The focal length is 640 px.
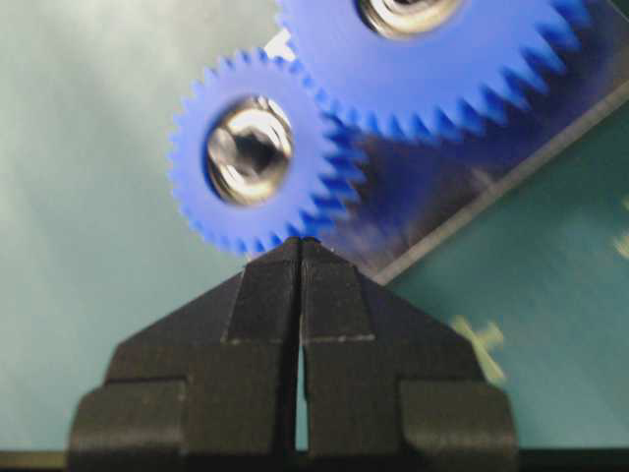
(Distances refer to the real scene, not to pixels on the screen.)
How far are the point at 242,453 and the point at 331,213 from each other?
13.0 centimetres

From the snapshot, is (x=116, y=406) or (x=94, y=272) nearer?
(x=116, y=406)

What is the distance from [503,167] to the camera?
0.666 feet

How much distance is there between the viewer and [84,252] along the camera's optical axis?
32.9cm

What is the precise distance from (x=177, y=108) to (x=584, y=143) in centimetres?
17.8

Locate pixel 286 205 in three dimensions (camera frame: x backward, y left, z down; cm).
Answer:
(-19.2, 0.7, -1.2)

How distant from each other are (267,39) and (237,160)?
10.5 cm

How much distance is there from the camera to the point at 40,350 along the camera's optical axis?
346mm

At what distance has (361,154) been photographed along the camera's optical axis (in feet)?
0.643

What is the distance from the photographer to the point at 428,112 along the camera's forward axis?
0.161 meters

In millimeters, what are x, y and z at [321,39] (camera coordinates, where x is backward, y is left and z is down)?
(-176, -3, -57)

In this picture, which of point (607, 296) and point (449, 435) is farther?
point (607, 296)

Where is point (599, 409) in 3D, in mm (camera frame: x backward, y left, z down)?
(-212, -96, 54)

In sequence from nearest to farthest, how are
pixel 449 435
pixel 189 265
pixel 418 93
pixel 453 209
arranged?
pixel 449 435 < pixel 418 93 < pixel 453 209 < pixel 189 265

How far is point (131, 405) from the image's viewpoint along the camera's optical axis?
0.077m

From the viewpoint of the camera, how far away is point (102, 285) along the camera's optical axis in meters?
0.322

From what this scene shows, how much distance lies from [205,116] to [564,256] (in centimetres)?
12.8

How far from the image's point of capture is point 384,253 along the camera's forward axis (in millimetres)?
223

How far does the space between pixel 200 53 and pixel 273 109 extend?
11.6cm

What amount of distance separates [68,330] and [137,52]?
147mm

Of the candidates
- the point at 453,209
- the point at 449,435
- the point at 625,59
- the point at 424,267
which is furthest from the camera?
the point at 424,267

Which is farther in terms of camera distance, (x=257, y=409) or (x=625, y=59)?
(x=625, y=59)

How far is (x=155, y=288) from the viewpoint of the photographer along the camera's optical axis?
1.003 ft
